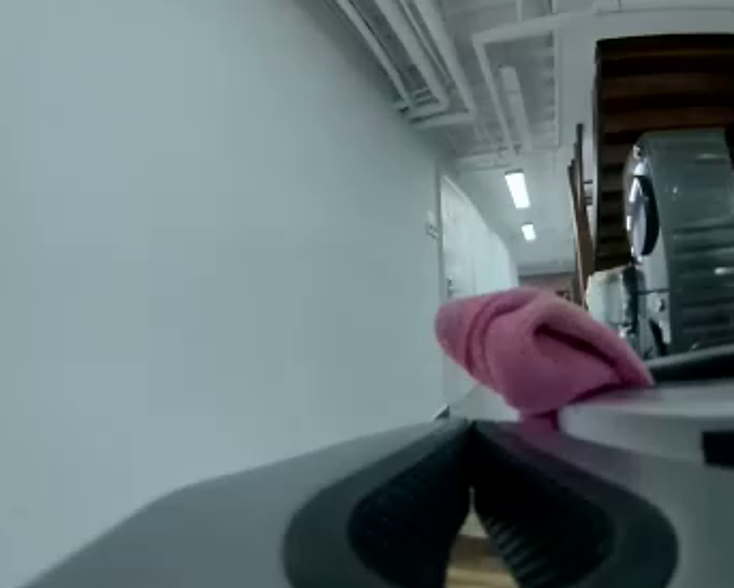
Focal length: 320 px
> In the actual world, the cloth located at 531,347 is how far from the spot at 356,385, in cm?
140.4 cm
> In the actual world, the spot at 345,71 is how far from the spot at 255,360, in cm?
139.6 cm
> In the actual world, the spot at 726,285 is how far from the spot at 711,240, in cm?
22.5 cm
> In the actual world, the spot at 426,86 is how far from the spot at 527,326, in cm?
216.6 cm
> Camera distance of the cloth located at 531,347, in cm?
9.3 cm
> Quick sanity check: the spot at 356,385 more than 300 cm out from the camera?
no
